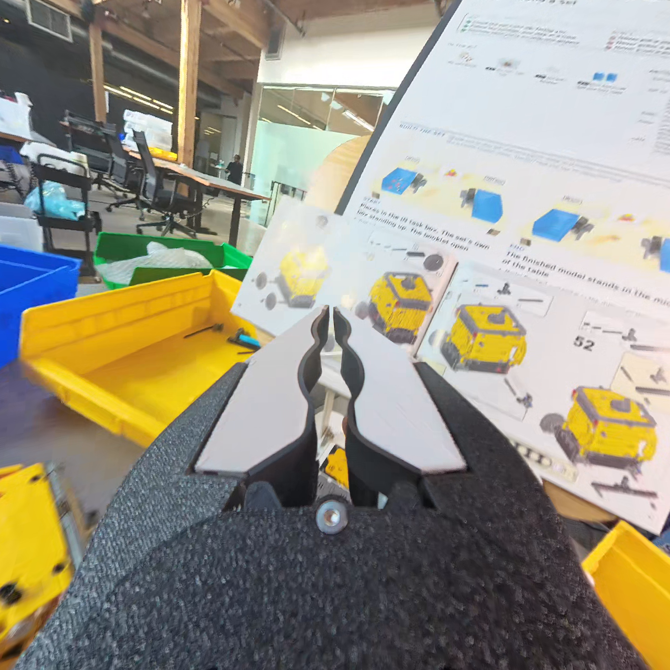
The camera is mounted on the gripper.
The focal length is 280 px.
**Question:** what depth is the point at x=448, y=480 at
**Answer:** about 2.4 in

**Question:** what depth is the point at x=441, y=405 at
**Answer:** about 3.1 in

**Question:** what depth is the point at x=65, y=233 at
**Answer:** about 95.3 in

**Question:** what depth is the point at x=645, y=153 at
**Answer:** about 8.5 in

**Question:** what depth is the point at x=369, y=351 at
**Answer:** about 4.0 in

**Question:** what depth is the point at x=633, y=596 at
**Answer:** about 10.1 in

